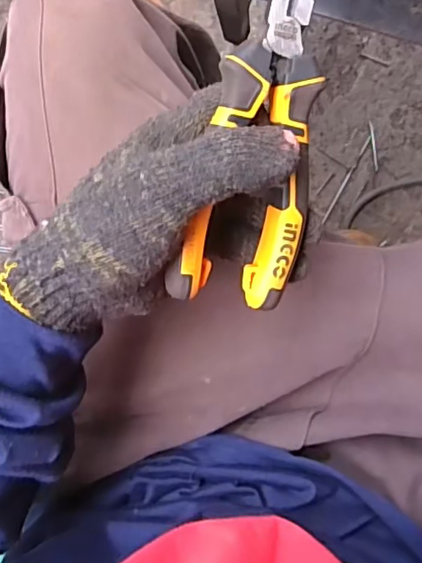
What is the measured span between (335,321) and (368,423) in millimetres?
77

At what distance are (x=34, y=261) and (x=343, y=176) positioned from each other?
0.627 meters

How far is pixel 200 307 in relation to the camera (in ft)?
1.180

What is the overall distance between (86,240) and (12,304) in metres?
0.050

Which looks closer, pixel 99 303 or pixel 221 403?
pixel 99 303

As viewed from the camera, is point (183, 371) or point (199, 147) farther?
point (183, 371)

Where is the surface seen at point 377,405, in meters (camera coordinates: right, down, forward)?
(0.115, 0.082, 0.413)

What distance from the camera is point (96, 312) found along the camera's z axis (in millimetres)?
260

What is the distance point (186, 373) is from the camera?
1.208 feet

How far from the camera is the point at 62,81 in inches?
11.76

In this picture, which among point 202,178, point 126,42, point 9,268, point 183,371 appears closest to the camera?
point 202,178

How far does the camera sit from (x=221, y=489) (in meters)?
0.383

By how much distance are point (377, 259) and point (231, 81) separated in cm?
19.1

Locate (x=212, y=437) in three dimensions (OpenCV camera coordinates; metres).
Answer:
(-0.001, 0.100, 0.390)

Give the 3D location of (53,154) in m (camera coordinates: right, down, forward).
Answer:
(-0.097, -0.078, 0.314)

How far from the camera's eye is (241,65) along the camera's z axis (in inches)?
8.90

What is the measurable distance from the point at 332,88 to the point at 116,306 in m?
0.630

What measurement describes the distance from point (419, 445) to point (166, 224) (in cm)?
30.1

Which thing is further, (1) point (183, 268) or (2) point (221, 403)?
(2) point (221, 403)

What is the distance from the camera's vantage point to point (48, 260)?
0.236 meters

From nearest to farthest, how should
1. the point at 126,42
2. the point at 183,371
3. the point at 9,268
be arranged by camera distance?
the point at 9,268 → the point at 126,42 → the point at 183,371

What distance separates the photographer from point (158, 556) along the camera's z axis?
0.931ft

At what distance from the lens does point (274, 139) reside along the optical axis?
0.731ft
